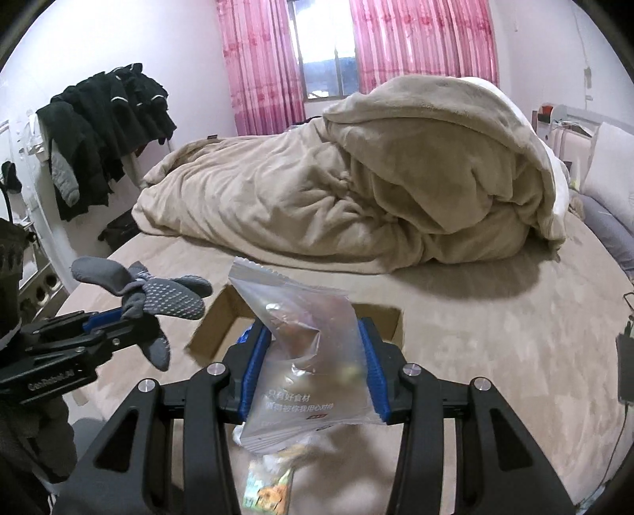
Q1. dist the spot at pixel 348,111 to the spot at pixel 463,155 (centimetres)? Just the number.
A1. 19.7

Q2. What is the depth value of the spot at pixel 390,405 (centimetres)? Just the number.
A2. 6.5

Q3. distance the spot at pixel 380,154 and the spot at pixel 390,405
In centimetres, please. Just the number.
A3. 32.9

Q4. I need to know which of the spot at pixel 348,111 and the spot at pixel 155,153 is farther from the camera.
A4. spot at pixel 155,153

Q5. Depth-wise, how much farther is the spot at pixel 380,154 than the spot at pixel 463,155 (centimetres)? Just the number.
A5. 7.5

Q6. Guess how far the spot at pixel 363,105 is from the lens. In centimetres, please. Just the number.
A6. 29.7

